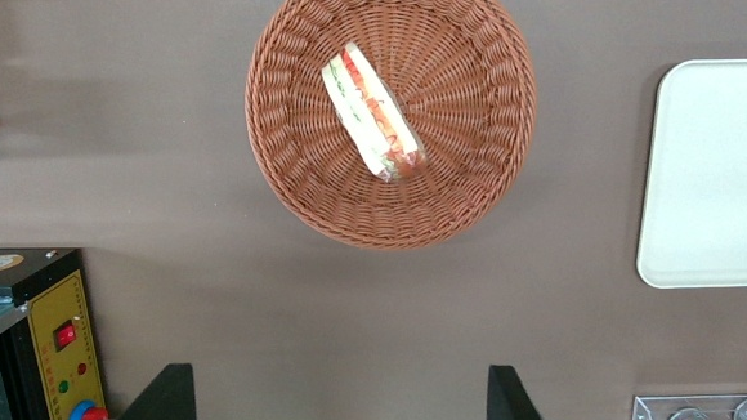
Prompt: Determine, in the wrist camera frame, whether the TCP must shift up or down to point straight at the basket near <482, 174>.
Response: It's up.

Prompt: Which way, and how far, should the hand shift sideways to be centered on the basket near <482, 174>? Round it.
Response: My estimate is 0.12 metres right.

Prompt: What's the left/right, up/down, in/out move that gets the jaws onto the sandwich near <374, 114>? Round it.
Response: 0.01 metres right, 0.09 metres up and 0.32 metres forward in the gripper frame.

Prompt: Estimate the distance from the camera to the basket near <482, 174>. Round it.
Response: I'd estimate 0.55 metres.

